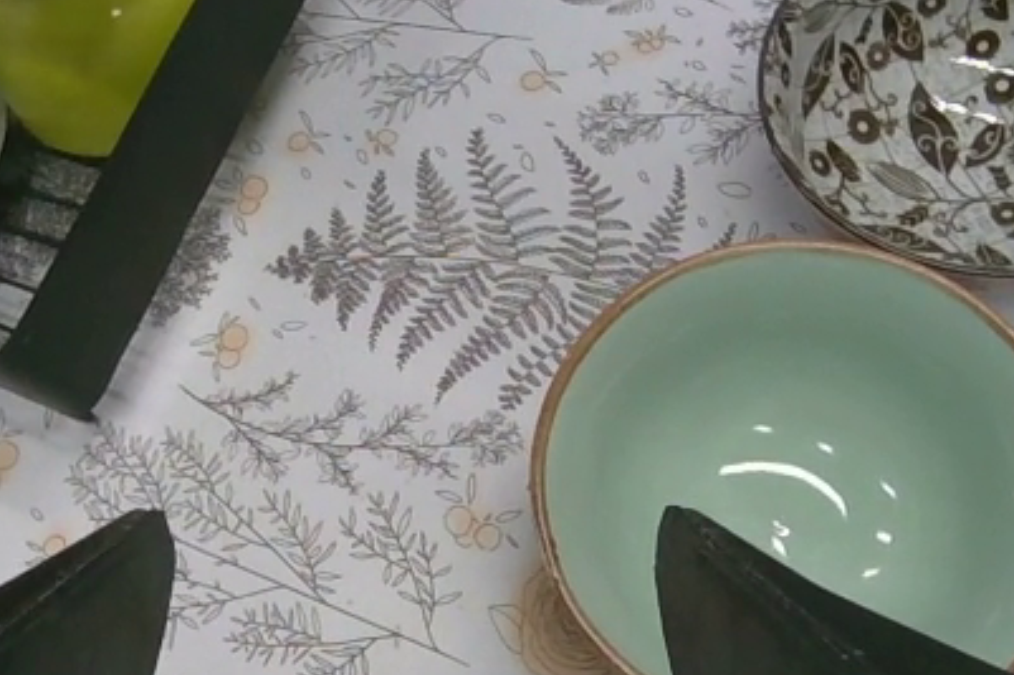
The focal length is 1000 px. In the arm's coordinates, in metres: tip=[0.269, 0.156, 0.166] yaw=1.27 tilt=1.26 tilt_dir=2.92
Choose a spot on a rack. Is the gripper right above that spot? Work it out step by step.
Rack: pixel (41, 299)
Going straight down, the gripper lands at: (546, 662)
Gap right in the image ~ -0.132 m
Gap up in the image ~ 0.097 m
Image right, in the arm's axes = (cos(yaw), sin(yaw)) = (cos(1.27), sin(1.27)) = (0.296, 0.955)
Image up, in the arm's axes = (-sin(yaw), cos(yaw)) = (-0.955, 0.296)
Move = gap right * image right + gap up * image up = -0.132 * (0.296, 0.955) + 0.097 * (-0.955, 0.296) = (-0.132, -0.097) m
Target = tip + move = (0.269, 0.156) + (-0.132, -0.097) = (0.137, 0.059) m
Length of the move = sqrt((-0.132)**2 + (-0.097)**2) = 0.164 m
Lined up (within 0.02 m)? 0.164 >= 0.02, so no
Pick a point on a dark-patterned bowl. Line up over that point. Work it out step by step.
Dark-patterned bowl: pixel (995, 92)
Going straight down, the gripper lands at: (546, 662)
Gap right in the image ~ 0.144 m
Gap up in the image ~ 0.159 m
Image right, in the arm's axes = (cos(yaw), sin(yaw)) = (cos(1.27), sin(1.27)) = (0.296, 0.955)
Image up, in the arm's axes = (-sin(yaw), cos(yaw)) = (-0.955, 0.296)
Move = gap right * image right + gap up * image up = 0.144 * (0.296, 0.955) + 0.159 * (-0.955, 0.296) = (-0.109, 0.185) m
Target = tip + move = (0.269, 0.156) + (-0.109, 0.185) = (0.160, 0.341) m
Length of the move = sqrt((-0.109)**2 + 0.185**2) = 0.215 m
Lined up already (within 0.02 m)? 0.215 >= 0.02, so no
